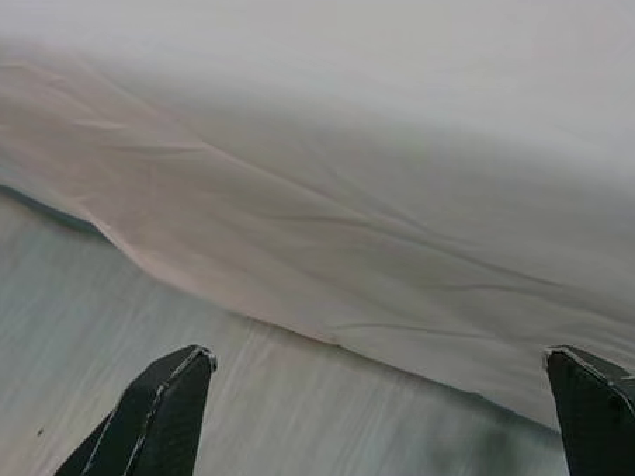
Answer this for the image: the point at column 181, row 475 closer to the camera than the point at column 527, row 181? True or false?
true
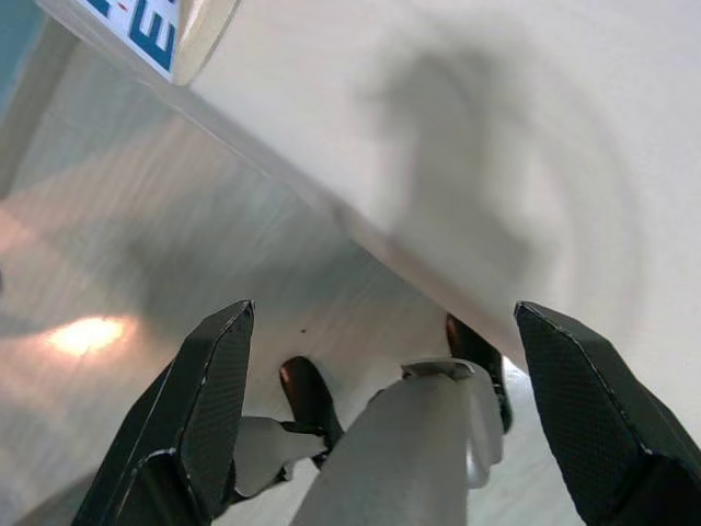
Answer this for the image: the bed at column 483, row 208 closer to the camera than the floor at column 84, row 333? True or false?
true
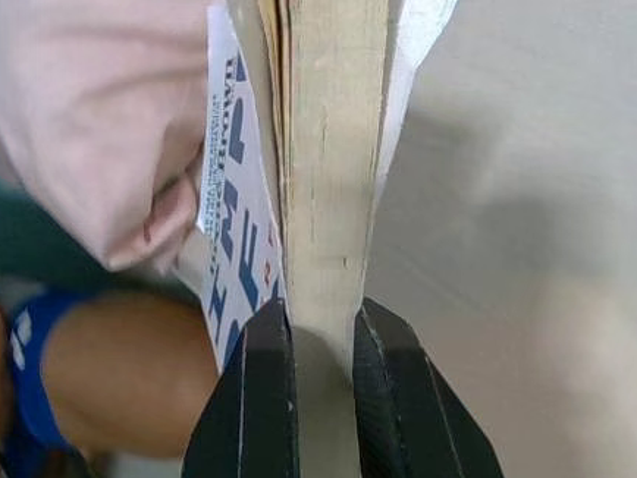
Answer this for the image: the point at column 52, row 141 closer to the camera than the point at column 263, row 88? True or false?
false
